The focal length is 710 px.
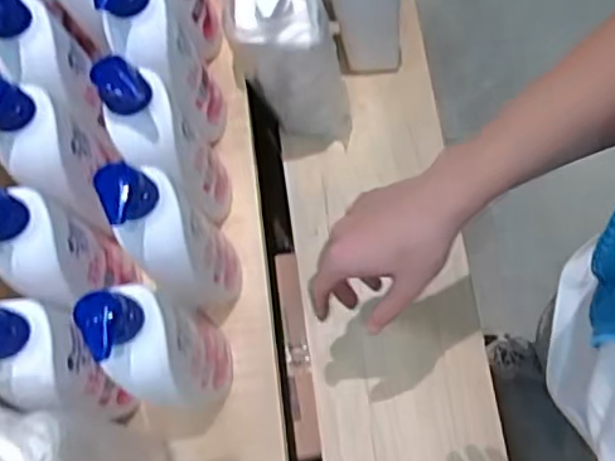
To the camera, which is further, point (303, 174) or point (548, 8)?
point (548, 8)

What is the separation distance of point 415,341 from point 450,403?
8.0 cm

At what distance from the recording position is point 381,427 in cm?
78.0

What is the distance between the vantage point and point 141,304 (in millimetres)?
530

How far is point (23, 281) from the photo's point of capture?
1.908 ft

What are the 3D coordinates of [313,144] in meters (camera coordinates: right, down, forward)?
(0.010, -0.107, 0.894)

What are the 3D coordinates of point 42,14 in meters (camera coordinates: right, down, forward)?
(-0.216, -0.179, 0.640)

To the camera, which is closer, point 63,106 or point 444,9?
point 63,106

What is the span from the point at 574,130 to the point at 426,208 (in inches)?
4.66

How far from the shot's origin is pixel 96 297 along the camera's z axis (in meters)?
0.505

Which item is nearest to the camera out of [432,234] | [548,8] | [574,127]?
[574,127]

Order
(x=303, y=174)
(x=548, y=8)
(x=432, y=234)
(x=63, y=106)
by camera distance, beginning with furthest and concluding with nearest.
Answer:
1. (x=548, y=8)
2. (x=303, y=174)
3. (x=63, y=106)
4. (x=432, y=234)

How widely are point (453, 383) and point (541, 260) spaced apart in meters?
0.825

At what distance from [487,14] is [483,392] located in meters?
1.242

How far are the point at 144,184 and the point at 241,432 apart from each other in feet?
0.840

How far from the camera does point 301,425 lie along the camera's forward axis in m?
0.836

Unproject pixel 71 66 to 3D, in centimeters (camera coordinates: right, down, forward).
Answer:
(-19.9, -14.1, 65.8)

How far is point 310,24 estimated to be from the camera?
2.201 feet

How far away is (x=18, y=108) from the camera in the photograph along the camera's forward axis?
0.593 m

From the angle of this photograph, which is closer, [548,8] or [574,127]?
[574,127]

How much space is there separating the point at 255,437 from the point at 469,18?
4.504ft

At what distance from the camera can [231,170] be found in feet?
2.452

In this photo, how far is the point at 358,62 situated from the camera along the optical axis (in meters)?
0.980
